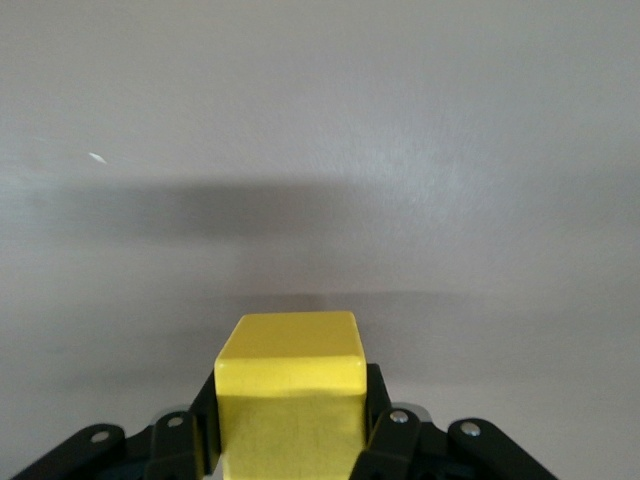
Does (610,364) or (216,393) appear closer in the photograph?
(216,393)

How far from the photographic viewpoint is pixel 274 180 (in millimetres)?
202

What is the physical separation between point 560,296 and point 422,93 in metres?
0.132

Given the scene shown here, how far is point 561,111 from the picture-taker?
19.7 cm

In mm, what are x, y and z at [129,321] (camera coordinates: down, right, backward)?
(44, -106, -211)

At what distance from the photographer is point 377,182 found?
202mm

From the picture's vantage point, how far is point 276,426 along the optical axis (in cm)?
12.9

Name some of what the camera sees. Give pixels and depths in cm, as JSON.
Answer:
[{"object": "yellow block", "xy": [290, 385], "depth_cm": 12.8}]

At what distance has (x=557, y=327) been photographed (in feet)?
0.695

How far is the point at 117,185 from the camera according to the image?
20.2 centimetres

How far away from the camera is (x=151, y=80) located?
196 mm

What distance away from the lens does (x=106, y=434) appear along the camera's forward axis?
10.6 centimetres

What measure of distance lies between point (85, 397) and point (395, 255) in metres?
0.191

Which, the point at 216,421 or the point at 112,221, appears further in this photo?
the point at 112,221

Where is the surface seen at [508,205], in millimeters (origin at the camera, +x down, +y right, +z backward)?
(-19, 98, -203)

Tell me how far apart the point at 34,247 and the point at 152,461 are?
170mm

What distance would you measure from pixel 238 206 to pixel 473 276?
131mm

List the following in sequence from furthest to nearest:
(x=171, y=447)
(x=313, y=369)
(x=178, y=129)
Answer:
(x=178, y=129) → (x=313, y=369) → (x=171, y=447)
